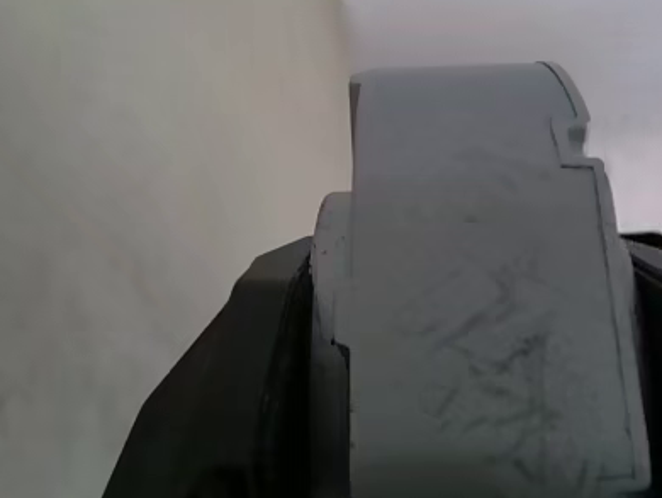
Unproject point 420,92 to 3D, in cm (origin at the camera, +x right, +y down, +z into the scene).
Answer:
(1.2, -2.1, 8.7)

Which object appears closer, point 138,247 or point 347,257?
point 347,257

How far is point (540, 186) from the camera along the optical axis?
0.075 metres

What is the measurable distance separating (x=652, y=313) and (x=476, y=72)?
0.128 ft

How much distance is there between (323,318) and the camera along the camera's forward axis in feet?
0.250

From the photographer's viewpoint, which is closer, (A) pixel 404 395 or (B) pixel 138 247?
(A) pixel 404 395

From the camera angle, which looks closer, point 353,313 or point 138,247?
point 353,313

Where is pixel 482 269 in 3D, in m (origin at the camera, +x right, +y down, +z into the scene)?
(0.016, 0.002, 0.070)

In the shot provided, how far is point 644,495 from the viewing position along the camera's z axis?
61 millimetres

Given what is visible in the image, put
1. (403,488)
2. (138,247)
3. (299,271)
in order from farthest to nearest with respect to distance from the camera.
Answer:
1. (138,247)
2. (299,271)
3. (403,488)

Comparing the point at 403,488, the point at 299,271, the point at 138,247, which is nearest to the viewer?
the point at 403,488

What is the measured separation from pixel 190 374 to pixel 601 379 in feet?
0.133

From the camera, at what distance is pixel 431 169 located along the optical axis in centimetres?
7.7

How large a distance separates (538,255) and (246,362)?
32 mm

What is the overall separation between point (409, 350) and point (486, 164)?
25mm

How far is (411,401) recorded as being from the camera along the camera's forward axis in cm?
6.4

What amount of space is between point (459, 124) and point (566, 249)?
2.2cm

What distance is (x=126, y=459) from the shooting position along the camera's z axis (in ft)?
0.212

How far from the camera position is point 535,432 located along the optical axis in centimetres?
6.3

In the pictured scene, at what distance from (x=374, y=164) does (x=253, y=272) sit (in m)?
0.020

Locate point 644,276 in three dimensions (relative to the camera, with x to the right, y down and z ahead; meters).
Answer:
(0.037, 0.003, 0.077)

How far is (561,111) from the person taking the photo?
0.270 feet

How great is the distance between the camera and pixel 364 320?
6.8 centimetres
